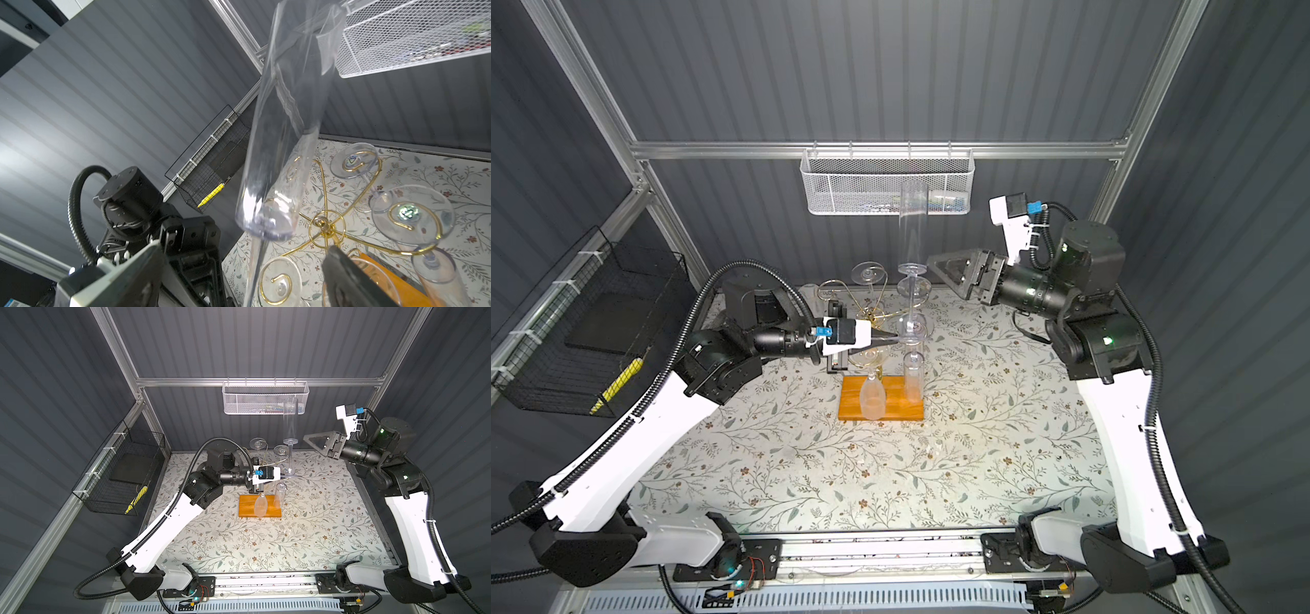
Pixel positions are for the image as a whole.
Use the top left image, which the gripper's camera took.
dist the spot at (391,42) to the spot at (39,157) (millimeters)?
953 millimeters
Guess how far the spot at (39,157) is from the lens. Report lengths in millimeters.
593 millimeters
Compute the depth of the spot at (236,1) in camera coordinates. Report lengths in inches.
27.6 inches
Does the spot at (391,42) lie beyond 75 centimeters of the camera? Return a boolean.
false
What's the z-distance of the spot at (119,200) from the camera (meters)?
0.247 meters
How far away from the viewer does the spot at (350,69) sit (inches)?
17.4 inches
